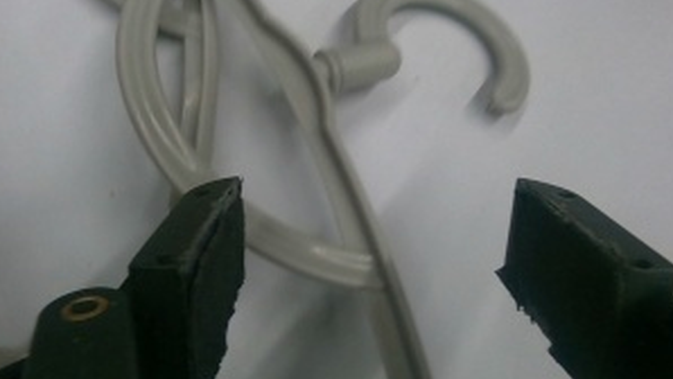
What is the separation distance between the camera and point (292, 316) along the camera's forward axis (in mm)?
131

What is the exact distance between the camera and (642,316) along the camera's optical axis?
0.229ft

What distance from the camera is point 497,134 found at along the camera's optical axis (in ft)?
0.543

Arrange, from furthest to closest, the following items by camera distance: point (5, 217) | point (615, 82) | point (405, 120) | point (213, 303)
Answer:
point (615, 82)
point (405, 120)
point (5, 217)
point (213, 303)

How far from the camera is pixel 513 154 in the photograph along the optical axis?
0.163 metres

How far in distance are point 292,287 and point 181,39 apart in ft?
0.282

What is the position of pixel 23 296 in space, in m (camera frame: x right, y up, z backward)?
(-0.078, -0.027, -0.122)

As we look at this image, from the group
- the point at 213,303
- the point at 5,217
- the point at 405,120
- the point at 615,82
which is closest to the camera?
the point at 213,303

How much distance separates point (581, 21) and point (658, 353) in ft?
0.532

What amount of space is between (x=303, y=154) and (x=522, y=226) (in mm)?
73

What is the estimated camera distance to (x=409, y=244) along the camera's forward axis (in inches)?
5.70

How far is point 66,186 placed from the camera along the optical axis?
0.134 metres

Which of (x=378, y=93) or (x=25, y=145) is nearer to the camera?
(x=25, y=145)

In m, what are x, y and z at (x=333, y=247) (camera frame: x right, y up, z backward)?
(-0.001, -0.016, -0.135)

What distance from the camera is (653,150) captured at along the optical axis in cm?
17.4

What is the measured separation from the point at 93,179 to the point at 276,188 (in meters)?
0.051

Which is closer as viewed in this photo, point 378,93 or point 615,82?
point 378,93

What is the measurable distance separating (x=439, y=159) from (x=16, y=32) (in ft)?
0.455

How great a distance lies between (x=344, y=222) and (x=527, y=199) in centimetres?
5.9

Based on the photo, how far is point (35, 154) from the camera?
0.136m

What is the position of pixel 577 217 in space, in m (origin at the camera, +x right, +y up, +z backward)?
(0.041, -0.005, -0.082)

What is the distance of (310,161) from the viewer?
5.92 inches

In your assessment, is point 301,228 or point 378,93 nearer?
point 301,228
